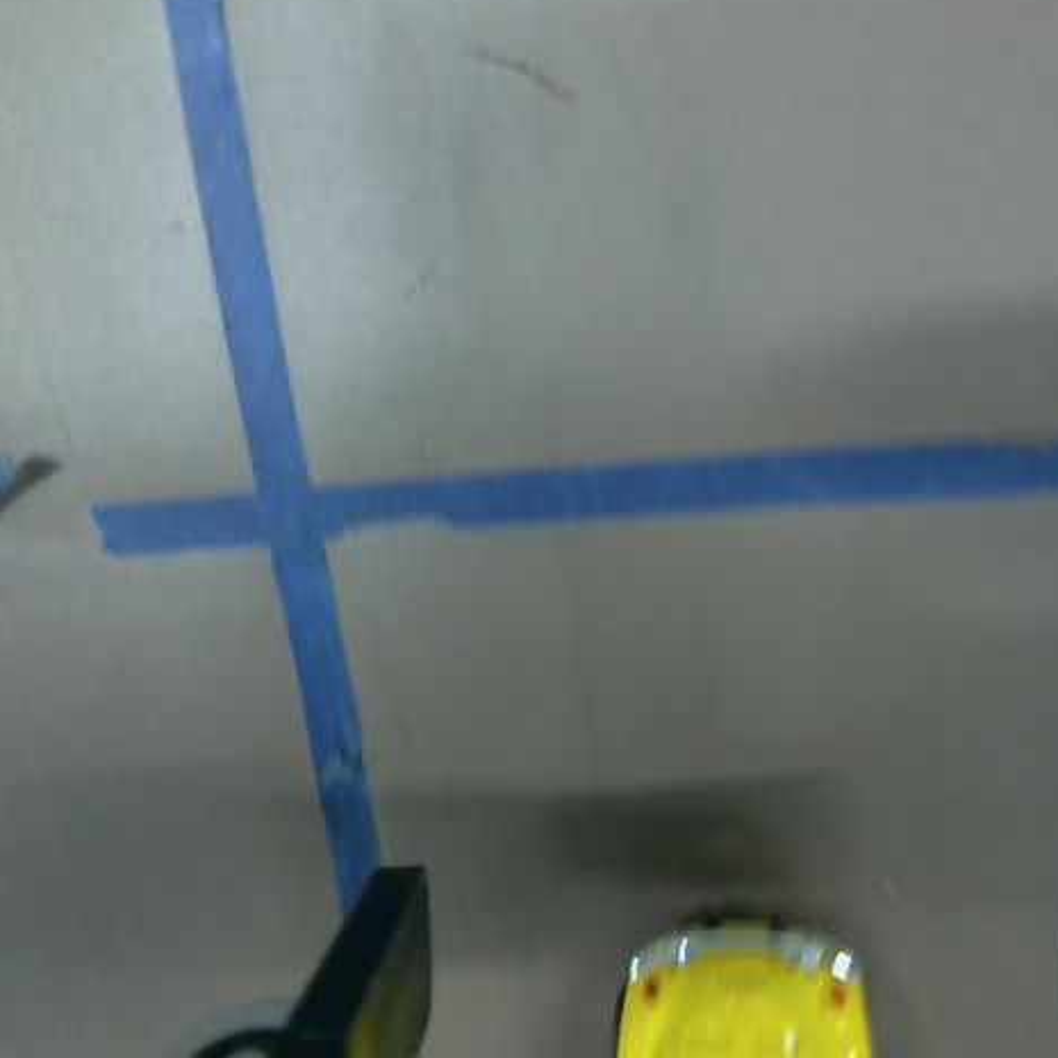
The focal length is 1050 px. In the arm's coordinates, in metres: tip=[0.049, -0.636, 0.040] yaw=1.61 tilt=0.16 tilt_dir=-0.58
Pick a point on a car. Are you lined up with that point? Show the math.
Car: at (731, 988)
Where the gripper would land: (743, 764)
Offset right in the image ~ -0.001 m
Offset up in the image ~ -0.029 m
Image right, in the arm's axes = (cos(yaw), sin(yaw)) = (cos(1.61), sin(1.61)) = (-0.039, 0.999)
Image up, in the arm's axes = (-sin(yaw), cos(yaw)) = (-0.999, -0.039)
Move = offset right * image right + offset up * image up = -0.001 * (-0.039, 0.999) + (-0.029) * (-0.999, -0.039) = (0.029, 0.000) m
Target = tip + move = (0.049, -0.636) + (0.029, 0.000) = (0.078, -0.636) m
Distance to move = sqrt(0.029**2 + 0.000**2) = 0.029 m
Lined up (within 0.02 m)? 0.029 >= 0.02, so no
